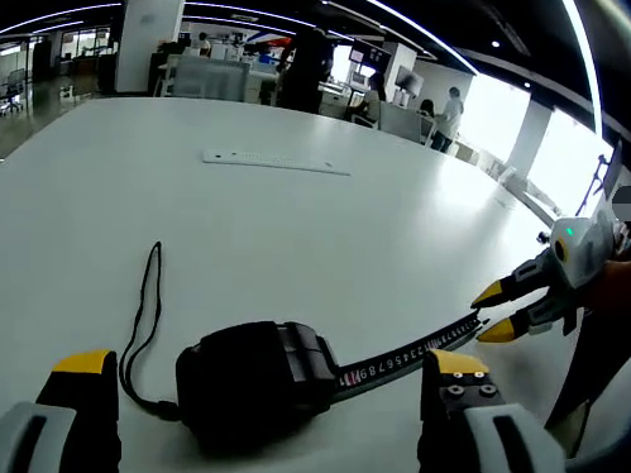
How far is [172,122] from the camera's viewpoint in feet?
1.781

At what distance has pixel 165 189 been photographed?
1.028 ft

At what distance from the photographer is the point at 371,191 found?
511mm

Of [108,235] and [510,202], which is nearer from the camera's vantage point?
[108,235]

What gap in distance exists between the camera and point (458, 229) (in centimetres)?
51.9

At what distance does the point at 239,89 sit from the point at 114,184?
1.352 metres

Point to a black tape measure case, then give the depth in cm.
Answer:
[257, 382], 9.6 cm

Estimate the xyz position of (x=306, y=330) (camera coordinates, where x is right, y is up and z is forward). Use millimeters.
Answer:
(-4, -46, 125)

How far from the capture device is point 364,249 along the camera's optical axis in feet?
1.121

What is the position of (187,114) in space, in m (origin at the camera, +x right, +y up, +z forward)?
(-0.346, 0.343, 0.625)

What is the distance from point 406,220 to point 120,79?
17.674 feet

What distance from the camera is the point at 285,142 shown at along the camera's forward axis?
604 mm

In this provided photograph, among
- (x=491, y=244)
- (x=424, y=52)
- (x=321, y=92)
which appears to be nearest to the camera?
(x=491, y=244)

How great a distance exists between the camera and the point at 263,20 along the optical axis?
4815 mm

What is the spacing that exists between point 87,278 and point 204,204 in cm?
17.4

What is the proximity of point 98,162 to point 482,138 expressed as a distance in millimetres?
6011

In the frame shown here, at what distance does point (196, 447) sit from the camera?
0.114m

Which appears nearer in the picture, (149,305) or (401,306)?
(149,305)
